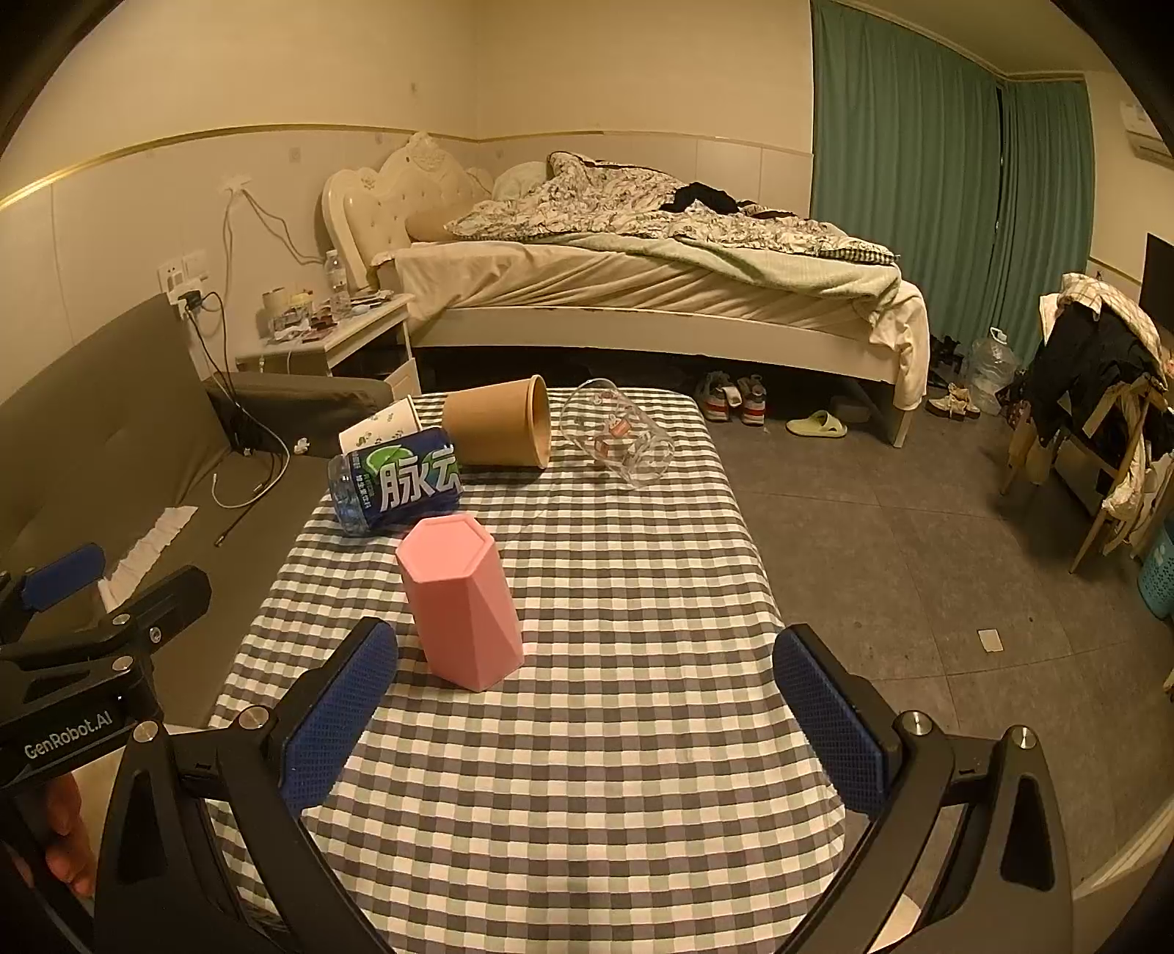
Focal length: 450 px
[request] Hey, how wide's the brown paper cup at (499, 425)?
[reply] 7.4 centimeters
[request] Tell me how far it is between the blue-labelled bottle at (397, 481) and the pink hexagonal cup at (450, 564).
[reply] 16.0 centimeters
